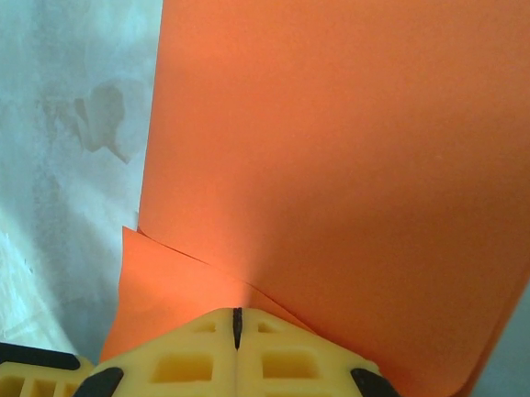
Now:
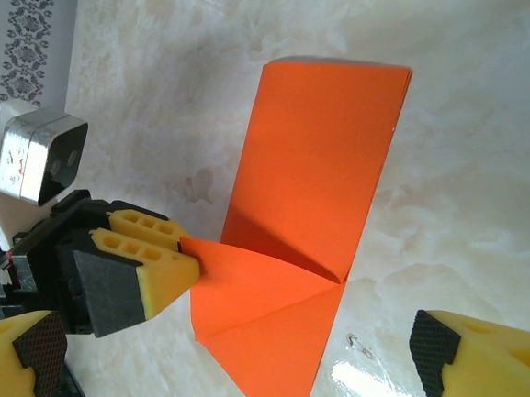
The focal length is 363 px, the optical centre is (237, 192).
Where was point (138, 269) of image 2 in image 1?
out of view
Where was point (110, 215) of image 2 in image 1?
moved
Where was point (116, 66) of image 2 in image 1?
out of view
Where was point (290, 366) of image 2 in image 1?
out of view
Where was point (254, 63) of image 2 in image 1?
out of view
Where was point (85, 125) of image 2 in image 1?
moved
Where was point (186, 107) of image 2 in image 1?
out of view
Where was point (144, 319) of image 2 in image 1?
moved
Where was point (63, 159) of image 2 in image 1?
moved
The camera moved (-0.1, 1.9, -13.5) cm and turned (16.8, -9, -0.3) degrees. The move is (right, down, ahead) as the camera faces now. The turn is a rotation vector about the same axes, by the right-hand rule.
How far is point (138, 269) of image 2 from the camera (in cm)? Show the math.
In image 1: out of view, so can't triangulate
Estimated depth ~ 18.7 cm
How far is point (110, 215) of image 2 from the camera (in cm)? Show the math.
In image 1: it moved, so can't triangulate
Estimated depth ~ 22.4 cm
